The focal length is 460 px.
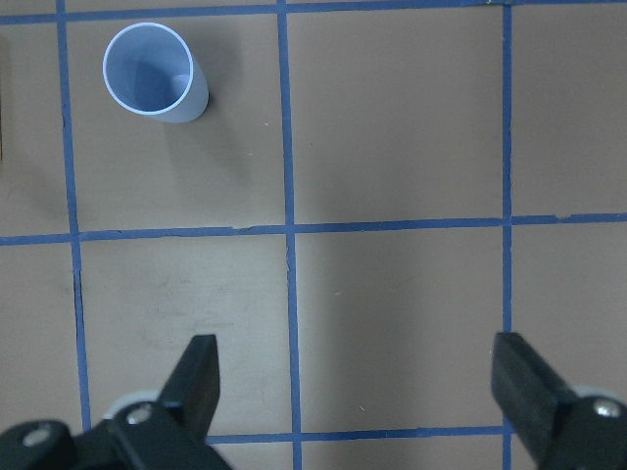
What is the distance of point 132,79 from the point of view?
1.447ft

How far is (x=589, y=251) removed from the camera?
505 mm

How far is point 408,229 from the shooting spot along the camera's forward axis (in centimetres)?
50.4

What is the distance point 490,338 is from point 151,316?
0.379m

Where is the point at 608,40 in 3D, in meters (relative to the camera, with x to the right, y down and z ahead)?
(0.309, -0.208, 0.490)

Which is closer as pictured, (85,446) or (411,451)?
(85,446)

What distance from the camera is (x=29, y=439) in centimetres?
9.1

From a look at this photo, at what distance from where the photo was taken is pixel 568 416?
10.3 centimetres

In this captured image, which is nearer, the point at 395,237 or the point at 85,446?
the point at 85,446

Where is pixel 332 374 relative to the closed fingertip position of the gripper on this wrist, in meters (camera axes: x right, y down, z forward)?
(0.001, 0.120, 0.356)

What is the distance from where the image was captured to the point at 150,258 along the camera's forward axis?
19.98 inches

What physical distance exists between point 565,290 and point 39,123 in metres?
0.607

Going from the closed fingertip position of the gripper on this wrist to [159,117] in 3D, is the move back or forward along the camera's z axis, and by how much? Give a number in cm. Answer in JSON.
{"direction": "forward", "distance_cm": 25.5}

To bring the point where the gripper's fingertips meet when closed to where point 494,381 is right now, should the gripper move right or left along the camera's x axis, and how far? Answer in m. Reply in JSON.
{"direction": "right", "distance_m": 0.043}

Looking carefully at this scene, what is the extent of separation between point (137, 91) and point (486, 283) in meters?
0.417

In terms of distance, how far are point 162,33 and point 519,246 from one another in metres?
0.419

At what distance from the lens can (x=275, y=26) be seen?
49.1cm

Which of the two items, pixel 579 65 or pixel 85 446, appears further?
pixel 579 65

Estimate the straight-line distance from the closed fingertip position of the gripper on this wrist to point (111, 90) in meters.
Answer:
0.345

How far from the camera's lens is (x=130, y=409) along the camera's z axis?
0.099 meters

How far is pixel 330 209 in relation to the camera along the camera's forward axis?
0.503 metres

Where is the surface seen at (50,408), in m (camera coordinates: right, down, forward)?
(-0.308, 0.199, 0.519)

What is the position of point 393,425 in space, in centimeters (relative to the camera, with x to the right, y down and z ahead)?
(8.1, 21.7, 51.9)

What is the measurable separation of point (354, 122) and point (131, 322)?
0.331m

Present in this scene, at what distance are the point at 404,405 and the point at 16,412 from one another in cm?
44.1
